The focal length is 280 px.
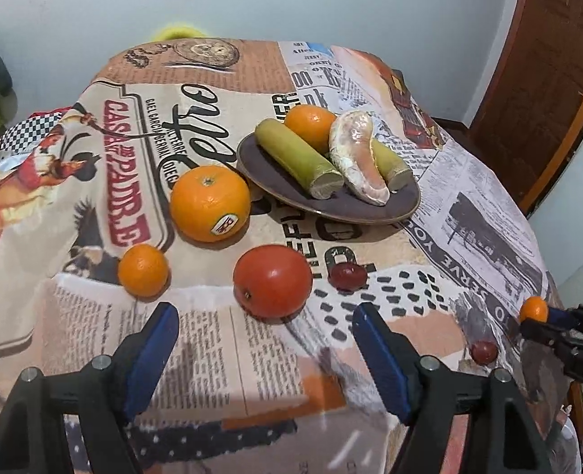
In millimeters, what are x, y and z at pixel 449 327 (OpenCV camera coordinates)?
(133, 75, 196)

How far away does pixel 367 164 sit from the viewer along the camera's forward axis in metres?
0.265

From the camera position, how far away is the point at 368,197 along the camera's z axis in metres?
0.256

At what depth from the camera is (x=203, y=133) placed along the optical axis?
12.37 inches

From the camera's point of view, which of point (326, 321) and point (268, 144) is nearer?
point (326, 321)

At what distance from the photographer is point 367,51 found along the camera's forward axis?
124.2 centimetres

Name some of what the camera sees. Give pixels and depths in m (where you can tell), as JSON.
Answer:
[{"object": "dark red fruit", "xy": [349, 275], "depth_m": 0.202}, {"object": "red tomato", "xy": [272, 280], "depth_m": 0.161}, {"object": "dark plate", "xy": [356, 208], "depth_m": 0.250}, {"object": "small mandarin", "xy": [143, 269], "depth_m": 0.165}, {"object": "wooden door", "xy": [545, 54]}]

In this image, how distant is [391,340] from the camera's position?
0.087m

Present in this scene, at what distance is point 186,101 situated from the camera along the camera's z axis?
345 millimetres

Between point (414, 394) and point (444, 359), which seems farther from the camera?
point (444, 359)

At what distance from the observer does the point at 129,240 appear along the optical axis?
20.2cm

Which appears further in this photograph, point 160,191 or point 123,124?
point 123,124

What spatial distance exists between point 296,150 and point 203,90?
0.230 m

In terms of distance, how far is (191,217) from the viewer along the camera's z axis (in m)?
0.188

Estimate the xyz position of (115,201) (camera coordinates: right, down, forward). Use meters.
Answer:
(-0.162, -0.033, 0.219)

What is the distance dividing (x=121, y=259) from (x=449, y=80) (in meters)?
2.159

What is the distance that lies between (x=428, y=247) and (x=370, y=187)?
0.084 meters

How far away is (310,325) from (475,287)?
0.179 meters
